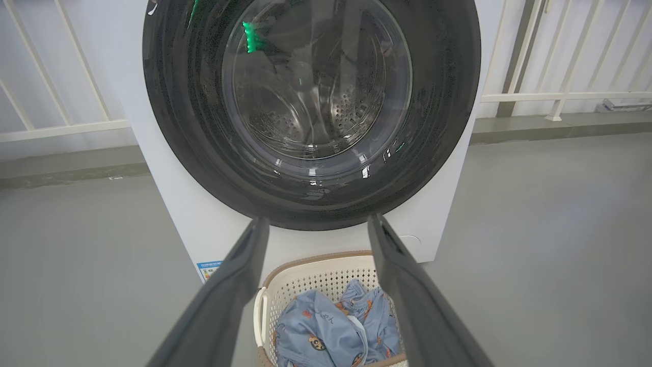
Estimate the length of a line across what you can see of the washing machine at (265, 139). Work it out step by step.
Actual span ≈ 57.2 cm
Opposite edges: (137, 139), (468, 139)
Span in pixels = 468 - 137 = 331 px
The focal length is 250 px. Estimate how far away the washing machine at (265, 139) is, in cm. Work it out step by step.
Depth = focal length × actual span / span in pixels = 250 × 57.2 / 331 = 43.2 cm
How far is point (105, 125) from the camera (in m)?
1.142
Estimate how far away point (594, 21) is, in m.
1.182
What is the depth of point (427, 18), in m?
0.329
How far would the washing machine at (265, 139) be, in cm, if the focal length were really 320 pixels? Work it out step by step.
Depth = focal length × actual span / span in pixels = 320 × 57.2 / 331 = 55.3 cm
